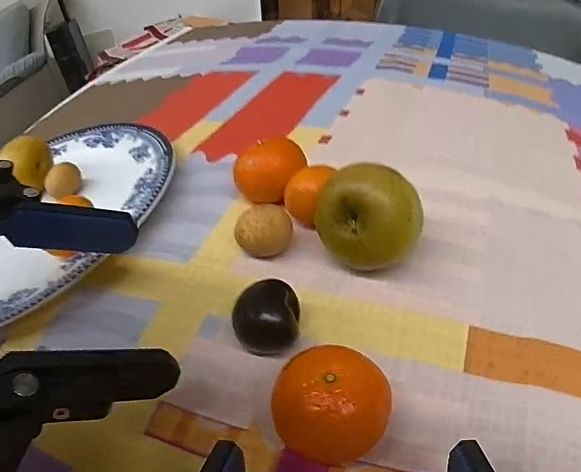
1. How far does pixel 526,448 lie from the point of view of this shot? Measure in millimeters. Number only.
127
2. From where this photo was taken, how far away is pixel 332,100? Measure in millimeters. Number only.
358
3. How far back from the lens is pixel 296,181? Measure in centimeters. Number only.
21.9
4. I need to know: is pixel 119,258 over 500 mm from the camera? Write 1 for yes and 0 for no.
0
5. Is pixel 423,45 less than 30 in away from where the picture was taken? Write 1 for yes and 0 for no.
1
